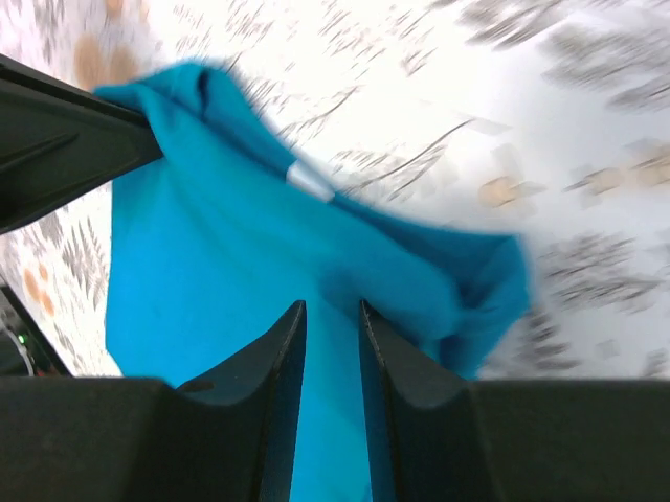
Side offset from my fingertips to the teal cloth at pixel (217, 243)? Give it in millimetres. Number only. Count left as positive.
+56
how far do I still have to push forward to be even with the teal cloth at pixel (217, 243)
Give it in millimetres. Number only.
50
